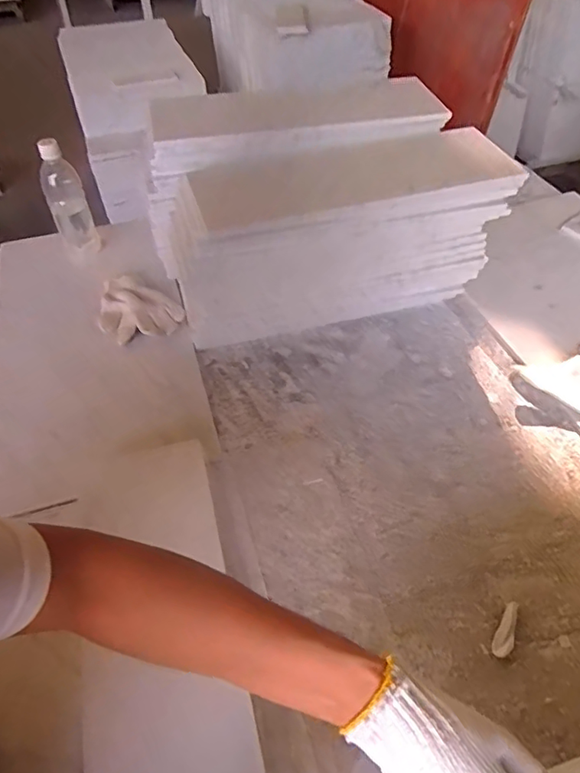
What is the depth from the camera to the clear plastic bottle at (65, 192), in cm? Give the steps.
Edge pixels: (43, 138), (86, 258)
True size parallel to the image plane ≈ 23.0 cm
Size in the image = √((86 - 43)² + (258 - 138)²) = 127 px
Focal length ≈ 530 px
Depth = focal length · true size / size in the image = 530 · 23.0 / 127 = 96.0 cm
